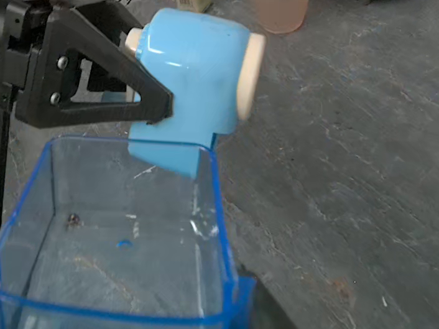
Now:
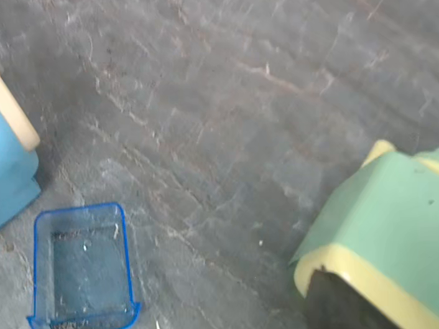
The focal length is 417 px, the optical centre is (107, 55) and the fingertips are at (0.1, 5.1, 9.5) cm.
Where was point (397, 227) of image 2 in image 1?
out of view
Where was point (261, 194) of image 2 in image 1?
out of view
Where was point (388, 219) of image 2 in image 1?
out of view
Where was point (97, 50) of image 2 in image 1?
[327, 111]
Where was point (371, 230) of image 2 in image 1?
out of view
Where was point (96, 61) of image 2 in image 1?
[325, 117]
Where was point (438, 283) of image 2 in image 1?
out of view
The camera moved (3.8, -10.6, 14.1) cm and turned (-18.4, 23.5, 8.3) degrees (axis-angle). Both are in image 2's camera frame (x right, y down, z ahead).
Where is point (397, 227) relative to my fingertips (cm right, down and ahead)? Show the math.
Match in image 1: out of view, so can't triangulate
Estimated depth: about 16.3 cm
Right of the camera: about 11.4 cm
Down from the camera: about 6.3 cm
From the fingertips = (right, down, depth) - fingertips = (11.4, 6.3, 16.3) - (0.1, 5.1, 9.5) = (11.3, 1.2, 6.8) cm
Between the fingers? no
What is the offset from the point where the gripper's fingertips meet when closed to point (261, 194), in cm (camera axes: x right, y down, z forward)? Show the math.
Match in image 1: out of view, so can't triangulate
Estimated depth: about 25.0 cm
Right of the camera: about 9.2 cm
Down from the camera: about 7.8 cm
From the fingertips = (right, down, depth) - fingertips = (9.2, 7.8, 25.0) - (0.1, 5.1, 9.5) = (9.1, 2.7, 15.5) cm
Between the fingers? no
